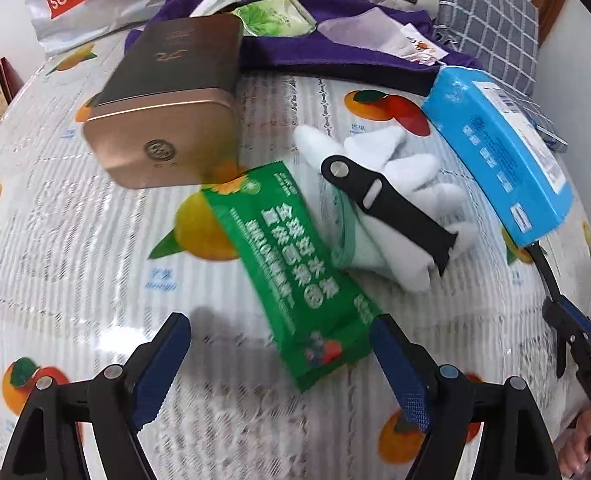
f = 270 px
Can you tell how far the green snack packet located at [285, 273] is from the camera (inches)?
approximately 5.2 inches
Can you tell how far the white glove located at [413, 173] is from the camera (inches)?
approximately 6.2 inches
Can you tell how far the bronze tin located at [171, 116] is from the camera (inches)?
approximately 4.1 inches
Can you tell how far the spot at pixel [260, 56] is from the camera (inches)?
approximately 7.2 inches
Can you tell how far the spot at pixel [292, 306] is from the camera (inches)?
approximately 5.0 inches
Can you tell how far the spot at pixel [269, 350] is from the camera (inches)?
approximately 4.8 inches
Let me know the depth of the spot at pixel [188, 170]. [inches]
approximately 5.5 inches
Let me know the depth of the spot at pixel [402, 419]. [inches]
approximately 4.5 inches
